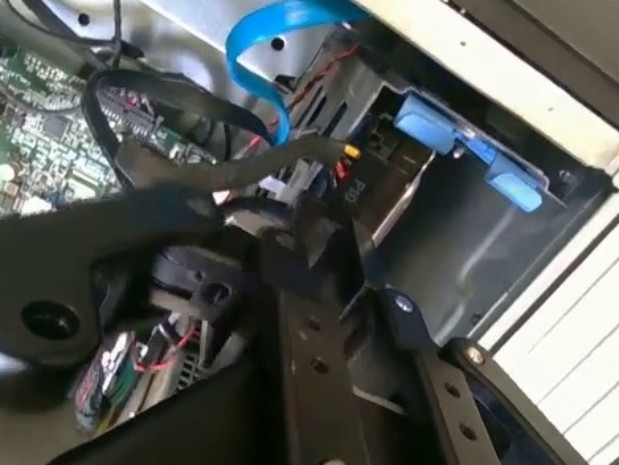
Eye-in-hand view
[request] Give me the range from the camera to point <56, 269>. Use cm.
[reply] Roughly 8 centimetres.
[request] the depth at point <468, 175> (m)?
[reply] The camera is 0.23 metres from point <468, 175>.
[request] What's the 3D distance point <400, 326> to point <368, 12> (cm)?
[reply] Just about 7 centimetres.
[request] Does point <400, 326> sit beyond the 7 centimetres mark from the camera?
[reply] Yes.
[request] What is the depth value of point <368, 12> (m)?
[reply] Point <368, 12> sits about 0.12 metres away.
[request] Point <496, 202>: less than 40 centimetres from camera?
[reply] Yes.
